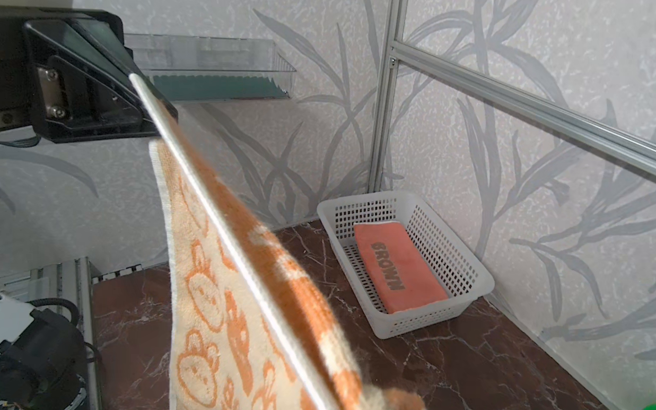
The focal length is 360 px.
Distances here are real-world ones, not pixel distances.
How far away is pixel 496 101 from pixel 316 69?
1.347ft

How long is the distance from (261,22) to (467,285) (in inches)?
25.64

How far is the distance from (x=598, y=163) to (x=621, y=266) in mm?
165

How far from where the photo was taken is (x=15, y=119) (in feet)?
0.807

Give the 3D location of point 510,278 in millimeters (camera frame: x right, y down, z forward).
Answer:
(399, 149, 735)

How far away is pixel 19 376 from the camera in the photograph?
468 mm

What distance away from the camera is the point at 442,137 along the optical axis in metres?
0.836

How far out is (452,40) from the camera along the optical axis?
75.6 centimetres

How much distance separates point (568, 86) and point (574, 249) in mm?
267

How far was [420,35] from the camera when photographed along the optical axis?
83.3cm

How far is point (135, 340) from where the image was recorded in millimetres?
654

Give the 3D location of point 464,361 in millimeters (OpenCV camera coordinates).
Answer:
(252, 272, 624)

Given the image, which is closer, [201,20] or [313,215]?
[201,20]

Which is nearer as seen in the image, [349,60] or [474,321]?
[474,321]

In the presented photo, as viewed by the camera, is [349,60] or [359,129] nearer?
[349,60]

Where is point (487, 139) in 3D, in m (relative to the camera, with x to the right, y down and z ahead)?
(0.334, -0.128, 0.727)

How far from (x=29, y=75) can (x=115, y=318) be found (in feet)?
1.860

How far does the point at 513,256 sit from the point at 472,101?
12.68 inches

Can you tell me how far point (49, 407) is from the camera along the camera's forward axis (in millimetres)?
515

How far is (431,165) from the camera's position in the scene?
88.6 cm

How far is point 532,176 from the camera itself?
65.1 centimetres

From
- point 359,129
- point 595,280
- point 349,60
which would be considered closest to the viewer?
point 595,280

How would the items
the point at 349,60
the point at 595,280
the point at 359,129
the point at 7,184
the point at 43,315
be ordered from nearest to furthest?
the point at 43,315 < the point at 595,280 < the point at 7,184 < the point at 349,60 < the point at 359,129
